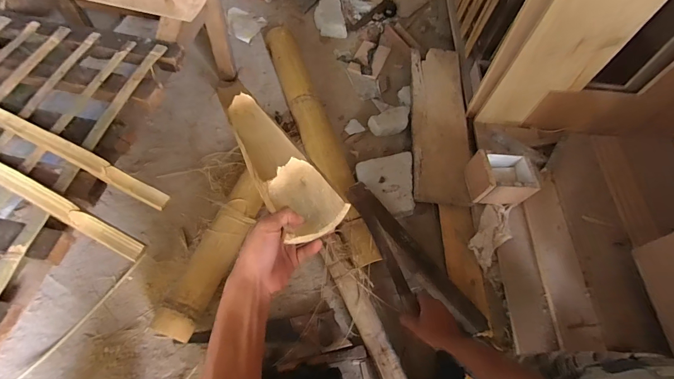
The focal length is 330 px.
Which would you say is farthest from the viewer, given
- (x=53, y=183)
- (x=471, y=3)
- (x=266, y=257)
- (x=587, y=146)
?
(x=471, y=3)

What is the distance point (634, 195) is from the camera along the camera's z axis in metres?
1.03

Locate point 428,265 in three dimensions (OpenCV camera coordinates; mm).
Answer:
(245, 203, 894)

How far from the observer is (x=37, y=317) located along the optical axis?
0.83 meters

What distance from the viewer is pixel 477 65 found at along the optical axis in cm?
117.4

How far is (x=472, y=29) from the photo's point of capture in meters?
1.30

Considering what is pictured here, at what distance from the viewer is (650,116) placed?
111.8cm

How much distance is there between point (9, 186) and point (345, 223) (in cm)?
73.4

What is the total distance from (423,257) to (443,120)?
0.49 m

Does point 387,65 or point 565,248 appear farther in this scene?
point 387,65

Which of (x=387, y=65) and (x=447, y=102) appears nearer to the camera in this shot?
(x=447, y=102)

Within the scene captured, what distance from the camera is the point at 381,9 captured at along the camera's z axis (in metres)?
1.53

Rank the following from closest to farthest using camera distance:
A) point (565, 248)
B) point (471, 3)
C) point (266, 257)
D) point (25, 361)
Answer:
1. point (266, 257)
2. point (25, 361)
3. point (565, 248)
4. point (471, 3)

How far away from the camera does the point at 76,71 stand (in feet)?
2.72

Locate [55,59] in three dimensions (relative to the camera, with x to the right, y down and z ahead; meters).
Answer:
(-0.717, -0.330, 0.847)

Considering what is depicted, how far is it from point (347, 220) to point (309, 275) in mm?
187

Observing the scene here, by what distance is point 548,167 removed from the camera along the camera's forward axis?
106.1 cm

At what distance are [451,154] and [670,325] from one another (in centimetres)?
67.8

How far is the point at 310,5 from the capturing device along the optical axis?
1595mm

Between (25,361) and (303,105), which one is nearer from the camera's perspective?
(25,361)

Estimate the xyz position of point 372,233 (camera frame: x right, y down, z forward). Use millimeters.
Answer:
(83, 101, 769)

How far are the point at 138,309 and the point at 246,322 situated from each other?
0.66 m

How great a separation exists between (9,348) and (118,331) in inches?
9.01
